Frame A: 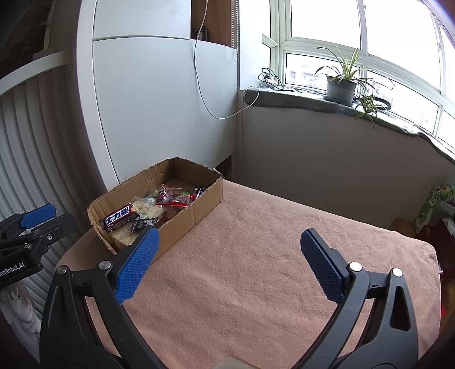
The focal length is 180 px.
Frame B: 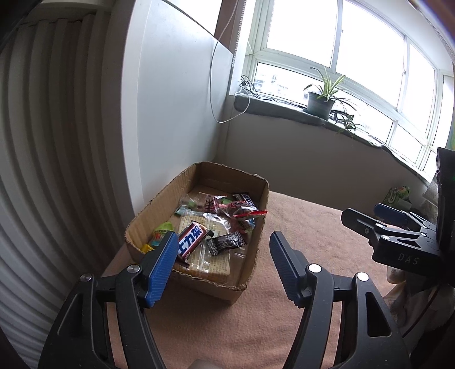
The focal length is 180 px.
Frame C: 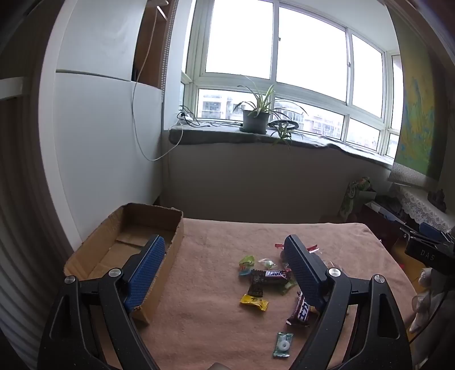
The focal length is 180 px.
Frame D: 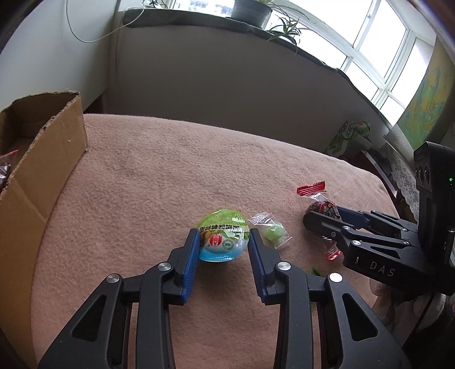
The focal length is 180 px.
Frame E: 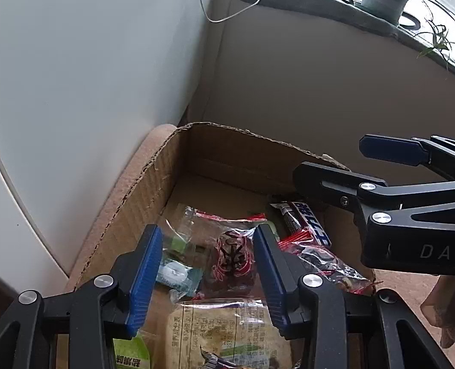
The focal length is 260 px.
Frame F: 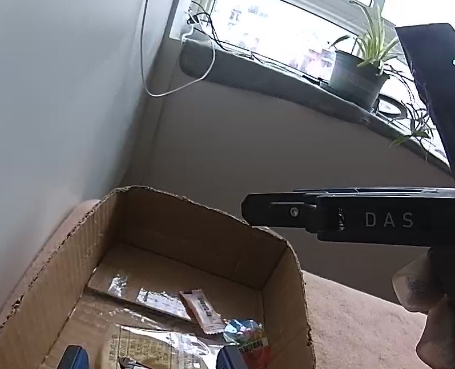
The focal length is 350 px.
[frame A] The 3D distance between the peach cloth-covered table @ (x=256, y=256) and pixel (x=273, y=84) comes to 39 inches.
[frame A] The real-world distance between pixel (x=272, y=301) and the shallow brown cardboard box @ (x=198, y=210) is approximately 8 inches.
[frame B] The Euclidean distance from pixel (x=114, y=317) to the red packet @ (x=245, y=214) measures 10 inches.
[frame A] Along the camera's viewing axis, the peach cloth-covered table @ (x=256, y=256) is 11 inches out.
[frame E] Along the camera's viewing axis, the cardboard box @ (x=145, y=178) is 7 inches out.
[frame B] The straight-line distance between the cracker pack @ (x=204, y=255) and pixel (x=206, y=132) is 19 inches.
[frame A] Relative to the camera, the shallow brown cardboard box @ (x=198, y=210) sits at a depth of 13 inches.
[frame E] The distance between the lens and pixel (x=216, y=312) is 5 inches.
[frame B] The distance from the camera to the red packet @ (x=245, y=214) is 11 inches.
